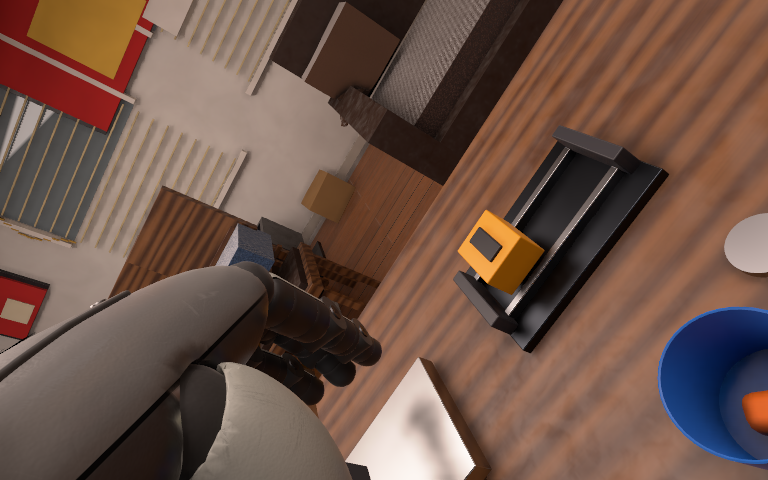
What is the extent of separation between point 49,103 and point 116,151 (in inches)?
18.53

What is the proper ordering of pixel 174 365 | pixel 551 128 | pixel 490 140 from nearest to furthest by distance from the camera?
pixel 174 365
pixel 551 128
pixel 490 140

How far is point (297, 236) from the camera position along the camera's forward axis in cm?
366.5

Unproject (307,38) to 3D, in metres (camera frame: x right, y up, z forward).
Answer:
(-0.394, 1.038, 2.397)

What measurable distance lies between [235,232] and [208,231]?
0.14 meters

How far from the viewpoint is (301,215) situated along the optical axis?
389.9 centimetres

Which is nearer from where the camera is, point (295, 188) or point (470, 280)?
point (470, 280)

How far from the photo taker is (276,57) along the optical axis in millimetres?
2395

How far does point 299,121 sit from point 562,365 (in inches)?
131.02

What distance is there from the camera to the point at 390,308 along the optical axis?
2.922 ft

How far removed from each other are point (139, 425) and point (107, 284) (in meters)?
4.25

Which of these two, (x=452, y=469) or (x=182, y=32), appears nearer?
(x=452, y=469)

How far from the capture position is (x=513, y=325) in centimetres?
58.7

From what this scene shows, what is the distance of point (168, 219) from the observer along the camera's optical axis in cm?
222.1

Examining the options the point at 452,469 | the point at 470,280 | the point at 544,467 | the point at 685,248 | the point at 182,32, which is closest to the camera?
the point at 685,248

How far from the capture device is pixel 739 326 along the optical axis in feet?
1.16

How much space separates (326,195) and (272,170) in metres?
0.49

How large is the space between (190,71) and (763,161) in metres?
3.44

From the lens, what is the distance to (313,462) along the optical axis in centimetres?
7.5

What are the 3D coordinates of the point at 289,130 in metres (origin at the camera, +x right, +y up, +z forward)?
(-0.727, 0.842, 3.578)

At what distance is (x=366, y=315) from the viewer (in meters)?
0.96

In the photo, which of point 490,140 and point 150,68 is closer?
point 490,140

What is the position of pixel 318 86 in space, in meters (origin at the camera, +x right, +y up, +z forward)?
(-0.330, 0.774, 2.345)
